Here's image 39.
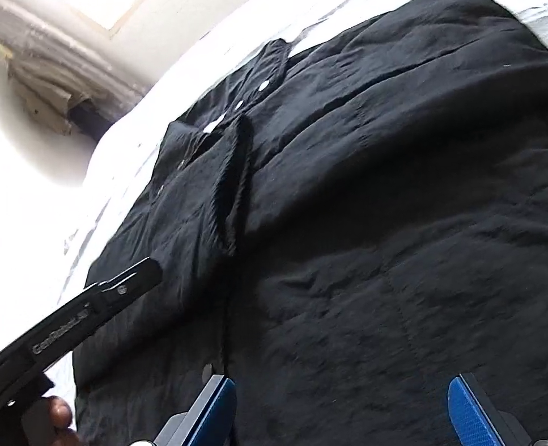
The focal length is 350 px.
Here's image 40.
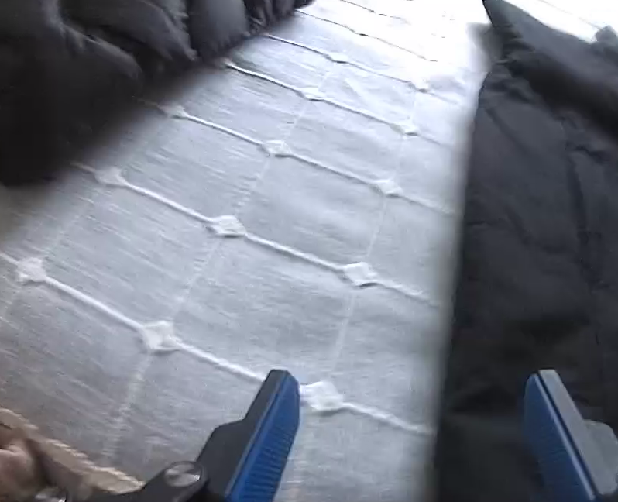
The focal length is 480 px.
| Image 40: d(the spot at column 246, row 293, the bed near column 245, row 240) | 3.1 cm |
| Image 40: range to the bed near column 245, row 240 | 23.4 cm |
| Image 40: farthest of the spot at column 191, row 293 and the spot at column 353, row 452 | The spot at column 191, row 293 |
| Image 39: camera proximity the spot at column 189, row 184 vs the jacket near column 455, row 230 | The jacket near column 455, row 230 |
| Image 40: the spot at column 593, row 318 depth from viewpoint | 21.3 cm |
